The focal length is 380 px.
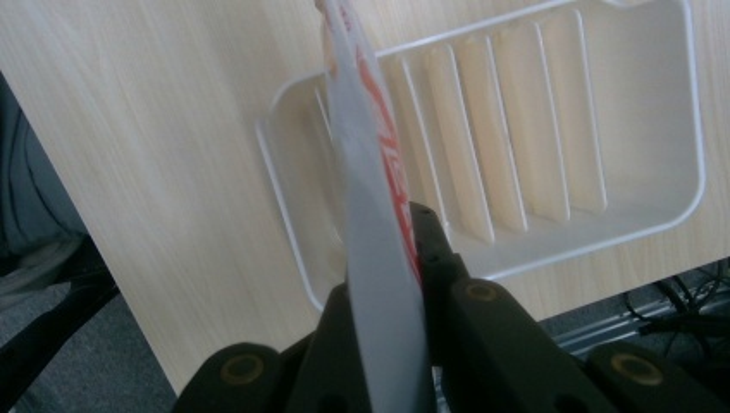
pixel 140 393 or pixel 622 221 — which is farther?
pixel 140 393

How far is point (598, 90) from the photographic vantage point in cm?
24.6

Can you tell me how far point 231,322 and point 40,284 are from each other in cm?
30.1

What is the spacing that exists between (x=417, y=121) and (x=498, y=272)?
0.123m

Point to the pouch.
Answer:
(365,197)

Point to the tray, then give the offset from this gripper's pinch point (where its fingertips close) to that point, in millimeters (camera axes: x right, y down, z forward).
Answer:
(551, 128), offset (109, -56, 122)

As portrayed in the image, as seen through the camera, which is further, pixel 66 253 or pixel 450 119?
pixel 66 253

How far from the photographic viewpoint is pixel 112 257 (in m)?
0.299

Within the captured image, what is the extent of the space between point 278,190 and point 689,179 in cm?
26.9

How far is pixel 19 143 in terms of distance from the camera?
341 millimetres

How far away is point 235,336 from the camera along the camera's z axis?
32.1cm

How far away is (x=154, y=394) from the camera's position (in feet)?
3.401

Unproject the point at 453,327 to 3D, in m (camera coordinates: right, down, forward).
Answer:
(0.016, 0.022, 0.068)

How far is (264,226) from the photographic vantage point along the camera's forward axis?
0.301 m

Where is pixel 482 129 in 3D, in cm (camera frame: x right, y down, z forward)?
(7.8, -5.0, 24.5)

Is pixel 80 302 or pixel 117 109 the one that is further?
pixel 80 302

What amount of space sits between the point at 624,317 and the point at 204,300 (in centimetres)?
113.0

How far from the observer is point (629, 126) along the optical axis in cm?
23.8

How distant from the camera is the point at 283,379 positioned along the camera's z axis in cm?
5.8
